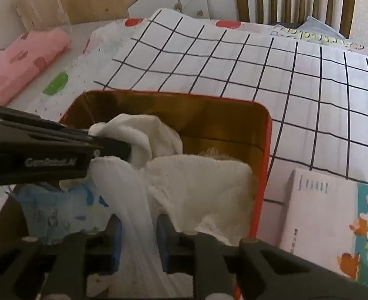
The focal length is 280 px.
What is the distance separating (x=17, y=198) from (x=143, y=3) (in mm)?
547

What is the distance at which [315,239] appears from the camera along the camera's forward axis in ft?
0.578

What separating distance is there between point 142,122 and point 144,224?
0.342ft

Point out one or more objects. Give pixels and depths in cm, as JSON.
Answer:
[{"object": "booklet", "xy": [326, 222], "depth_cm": 18.3}]

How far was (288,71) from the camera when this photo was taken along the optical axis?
1.087ft

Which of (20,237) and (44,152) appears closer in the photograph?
(44,152)

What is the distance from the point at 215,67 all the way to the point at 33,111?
10.47 inches

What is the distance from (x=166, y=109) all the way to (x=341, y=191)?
0.558 feet

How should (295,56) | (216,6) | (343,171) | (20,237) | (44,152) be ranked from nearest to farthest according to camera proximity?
(44,152) < (20,237) < (343,171) < (295,56) < (216,6)

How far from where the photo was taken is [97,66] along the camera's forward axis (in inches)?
15.91

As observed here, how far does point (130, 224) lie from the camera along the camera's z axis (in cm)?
13.4

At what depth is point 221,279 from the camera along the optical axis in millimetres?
67

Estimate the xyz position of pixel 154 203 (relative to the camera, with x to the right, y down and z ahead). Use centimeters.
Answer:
(-1.6, 2.8, 14.5)

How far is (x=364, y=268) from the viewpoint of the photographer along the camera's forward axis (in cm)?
15.4

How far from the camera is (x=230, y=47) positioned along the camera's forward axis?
380 mm

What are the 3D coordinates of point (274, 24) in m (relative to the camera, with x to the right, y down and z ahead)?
(0.344, -0.449, 0.892)

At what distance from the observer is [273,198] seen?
227mm

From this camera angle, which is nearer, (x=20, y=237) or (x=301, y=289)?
(x=301, y=289)
